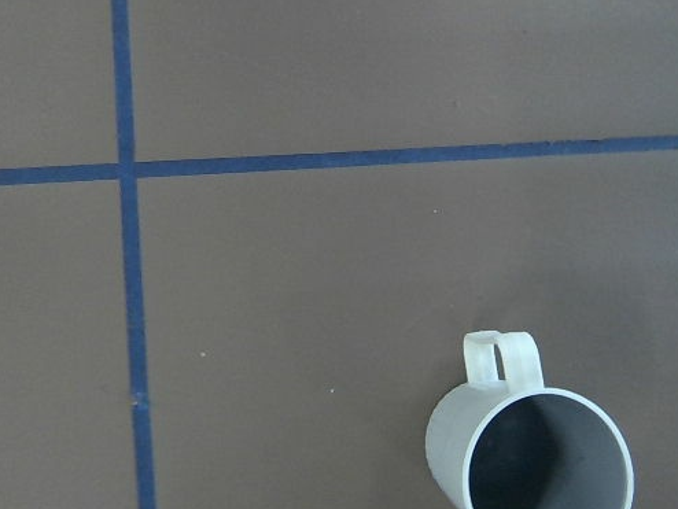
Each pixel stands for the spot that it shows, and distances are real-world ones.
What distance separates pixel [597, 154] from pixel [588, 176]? 17 mm.
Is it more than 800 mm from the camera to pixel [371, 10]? Nope.
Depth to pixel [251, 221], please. 388 mm.
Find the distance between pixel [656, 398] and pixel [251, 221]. 275 mm.
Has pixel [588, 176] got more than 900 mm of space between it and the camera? Nope.
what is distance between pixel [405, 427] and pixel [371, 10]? 263 mm.
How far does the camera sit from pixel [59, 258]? 377 mm.
